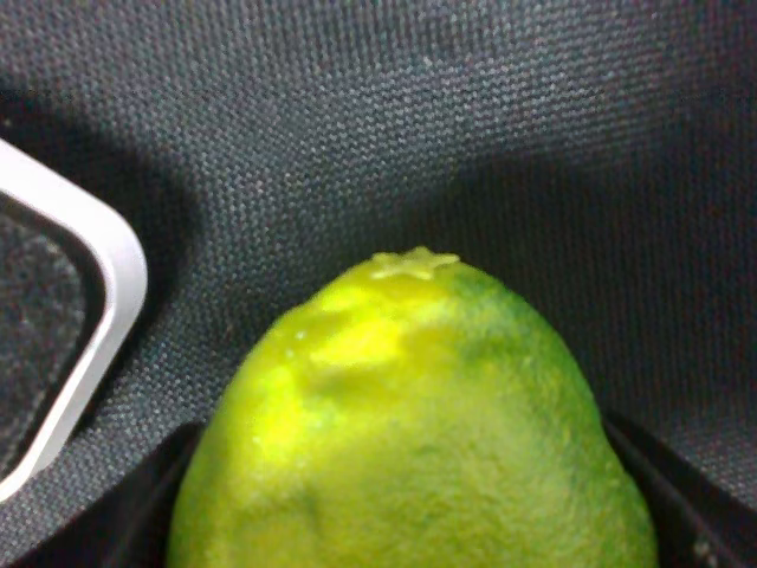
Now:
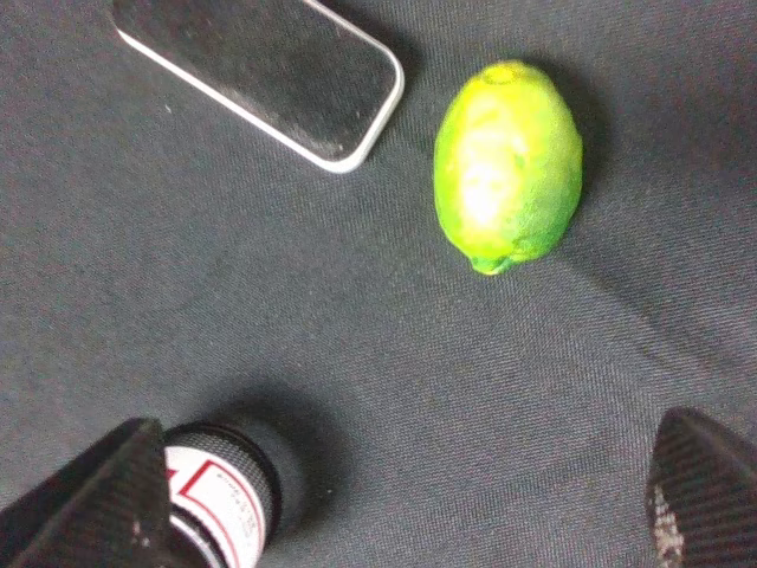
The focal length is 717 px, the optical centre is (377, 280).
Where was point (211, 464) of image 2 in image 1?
out of view
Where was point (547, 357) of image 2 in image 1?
out of view
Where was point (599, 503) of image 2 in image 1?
out of view
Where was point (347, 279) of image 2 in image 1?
out of view
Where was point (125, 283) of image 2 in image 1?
out of view
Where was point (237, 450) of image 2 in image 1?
out of view
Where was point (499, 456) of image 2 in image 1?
out of view
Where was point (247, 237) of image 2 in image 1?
out of view
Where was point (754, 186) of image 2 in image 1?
out of view
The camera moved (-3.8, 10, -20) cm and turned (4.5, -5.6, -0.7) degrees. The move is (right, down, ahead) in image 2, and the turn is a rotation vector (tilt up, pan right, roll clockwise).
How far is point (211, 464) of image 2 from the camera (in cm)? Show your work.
In image 1: out of view, so can't triangulate
Depth: about 32.7 cm
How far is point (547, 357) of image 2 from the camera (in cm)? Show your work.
In image 1: out of view, so can't triangulate
Depth: about 35.1 cm
